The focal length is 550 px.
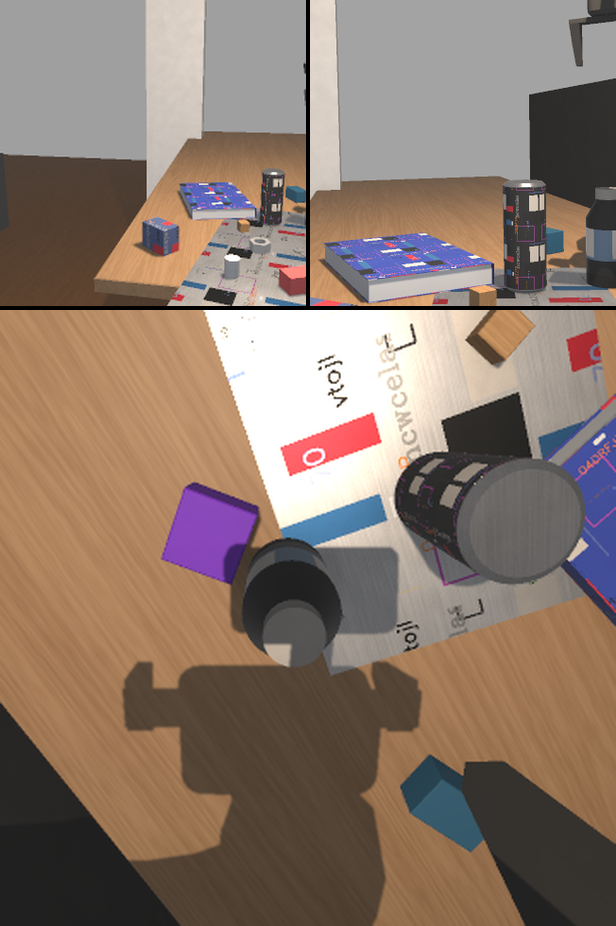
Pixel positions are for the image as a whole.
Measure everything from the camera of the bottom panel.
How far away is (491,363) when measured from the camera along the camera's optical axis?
0.344m

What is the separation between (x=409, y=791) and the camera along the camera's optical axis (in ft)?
1.376

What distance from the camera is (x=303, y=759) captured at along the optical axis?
42.3 cm

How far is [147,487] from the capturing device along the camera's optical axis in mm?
354

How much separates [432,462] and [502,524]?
0.091m

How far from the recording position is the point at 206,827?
437mm

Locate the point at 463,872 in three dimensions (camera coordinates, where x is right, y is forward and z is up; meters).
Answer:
(0.123, 0.464, -0.205)

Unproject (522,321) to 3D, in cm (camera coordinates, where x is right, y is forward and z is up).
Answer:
(11.7, 32.0, 16.4)

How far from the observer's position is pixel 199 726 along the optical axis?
1.344 ft

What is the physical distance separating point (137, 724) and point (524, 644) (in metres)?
0.285

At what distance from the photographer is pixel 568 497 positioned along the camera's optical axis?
0.783ft

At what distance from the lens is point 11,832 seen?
0.511 metres

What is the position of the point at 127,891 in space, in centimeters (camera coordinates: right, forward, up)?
(-21.2, 63.1, -32.0)

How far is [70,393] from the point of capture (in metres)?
0.333

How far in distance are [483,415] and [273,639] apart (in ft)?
0.675

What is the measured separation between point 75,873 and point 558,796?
0.472 metres
